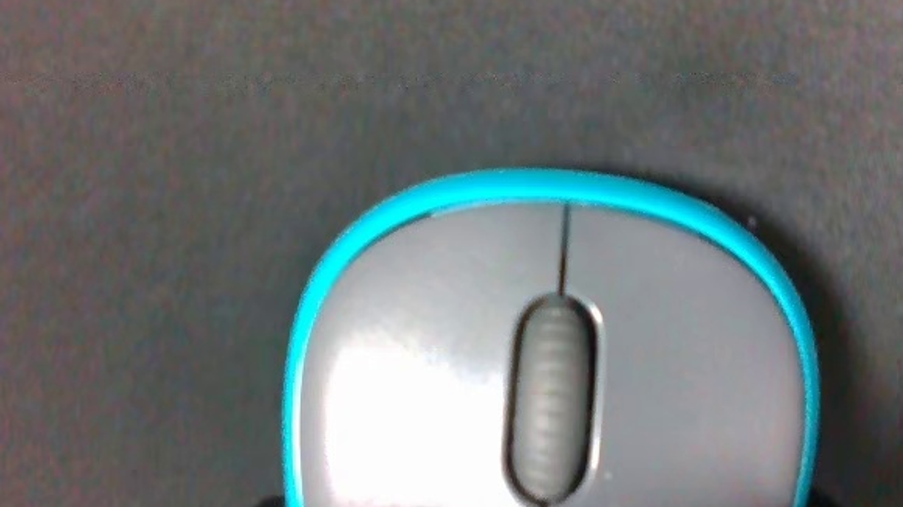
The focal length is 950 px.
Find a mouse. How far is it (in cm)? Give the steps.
Location: (551, 383)
Opposite edges: (284, 431), (816, 431)
Size in pixels = 816 - 284 = 532 px
Physical size ≈ 5.5 cm
Distance from the camera = focal length × physical size / size in pixels = 950 × 5.5 / 532 = 9.8 cm
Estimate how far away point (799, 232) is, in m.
0.111
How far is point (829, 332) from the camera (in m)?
0.116
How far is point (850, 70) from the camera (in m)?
0.102
